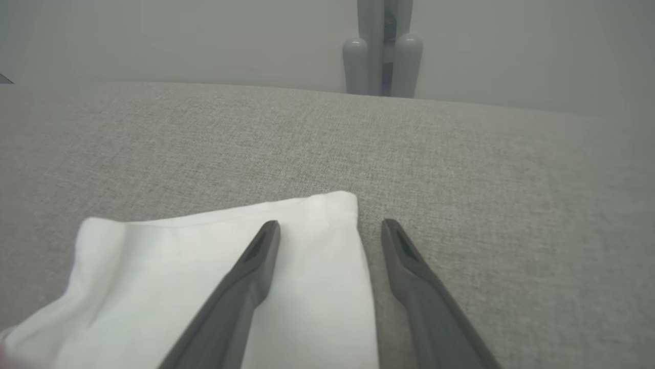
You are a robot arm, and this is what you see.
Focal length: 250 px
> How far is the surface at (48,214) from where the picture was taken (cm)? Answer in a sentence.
The surface at (48,214) is at a depth of 13.8 cm.
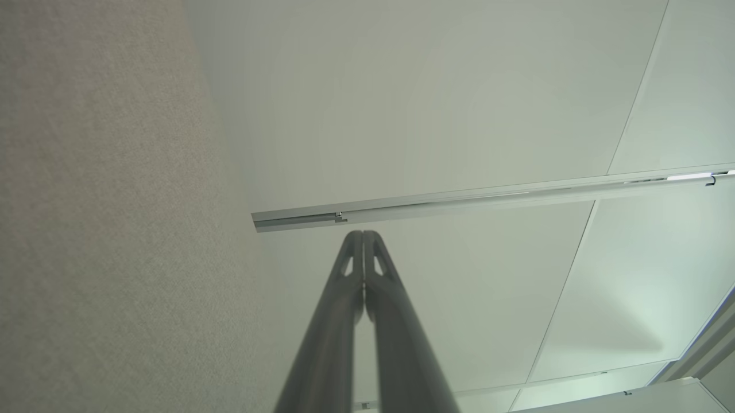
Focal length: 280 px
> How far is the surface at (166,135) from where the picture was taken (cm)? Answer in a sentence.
The surface at (166,135) is at a depth of 23.4 cm.
